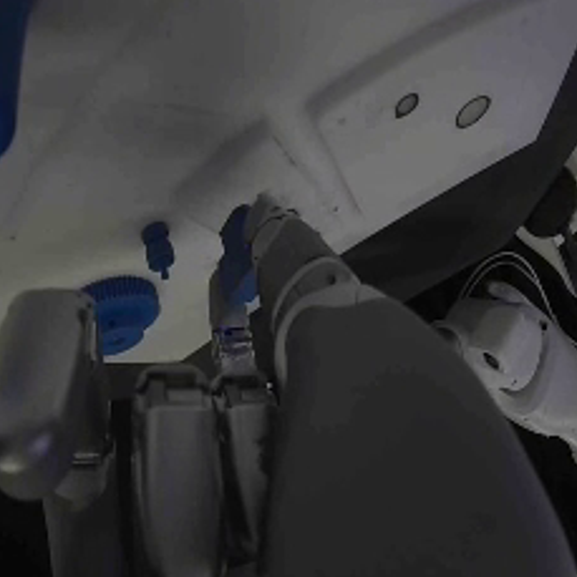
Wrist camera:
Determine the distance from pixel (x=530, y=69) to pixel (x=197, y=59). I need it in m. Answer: 0.184 m
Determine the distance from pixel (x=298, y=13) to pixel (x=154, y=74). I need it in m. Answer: 0.049 m
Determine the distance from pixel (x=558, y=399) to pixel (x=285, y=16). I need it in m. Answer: 0.436 m
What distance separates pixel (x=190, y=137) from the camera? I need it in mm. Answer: 133 mm
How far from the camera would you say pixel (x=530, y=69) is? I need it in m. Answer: 0.159 m
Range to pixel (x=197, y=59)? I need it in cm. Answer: 10.6 cm
